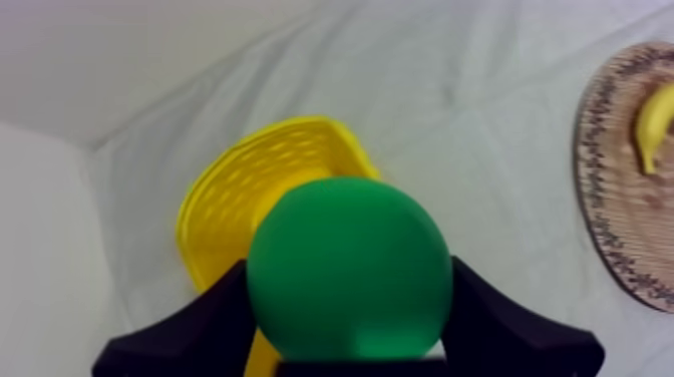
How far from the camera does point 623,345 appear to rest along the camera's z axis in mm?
318

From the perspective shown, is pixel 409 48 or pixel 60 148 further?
pixel 60 148

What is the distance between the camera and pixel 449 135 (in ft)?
1.35

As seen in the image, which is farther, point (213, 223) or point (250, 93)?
point (250, 93)

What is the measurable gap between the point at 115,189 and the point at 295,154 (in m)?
0.32

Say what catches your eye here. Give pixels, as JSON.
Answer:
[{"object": "pear", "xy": [347, 241]}]

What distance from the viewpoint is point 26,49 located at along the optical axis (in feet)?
1.04

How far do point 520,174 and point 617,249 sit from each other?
0.459 ft

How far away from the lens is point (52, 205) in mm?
437

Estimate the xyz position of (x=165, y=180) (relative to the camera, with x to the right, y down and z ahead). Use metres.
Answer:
(-0.234, -0.015, 0.497)

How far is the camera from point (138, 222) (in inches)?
19.67

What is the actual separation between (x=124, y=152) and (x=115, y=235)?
4.93 inches

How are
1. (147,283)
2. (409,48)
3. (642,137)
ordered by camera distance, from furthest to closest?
1. (147,283)
2. (409,48)
3. (642,137)

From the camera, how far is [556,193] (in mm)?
370

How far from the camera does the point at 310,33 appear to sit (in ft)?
1.57

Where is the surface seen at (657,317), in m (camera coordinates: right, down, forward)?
(0.364, 0.143, 0.310)

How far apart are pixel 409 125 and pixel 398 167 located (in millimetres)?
50

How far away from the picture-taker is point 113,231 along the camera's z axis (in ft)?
1.67
